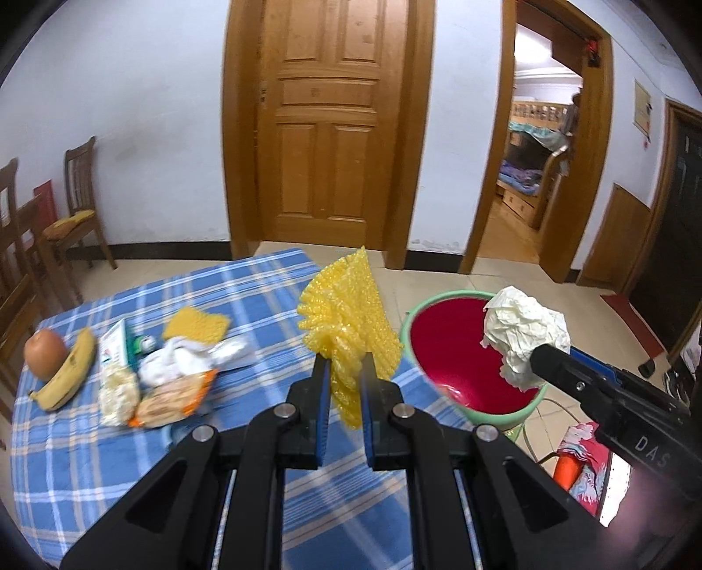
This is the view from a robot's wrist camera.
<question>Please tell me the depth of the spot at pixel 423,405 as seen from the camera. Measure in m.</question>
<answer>0.243</answer>
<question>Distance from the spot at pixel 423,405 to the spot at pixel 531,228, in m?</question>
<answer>3.170</answer>
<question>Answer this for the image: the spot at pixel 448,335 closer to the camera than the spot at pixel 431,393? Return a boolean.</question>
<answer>False</answer>
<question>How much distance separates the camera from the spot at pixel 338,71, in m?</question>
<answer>1.071</answer>
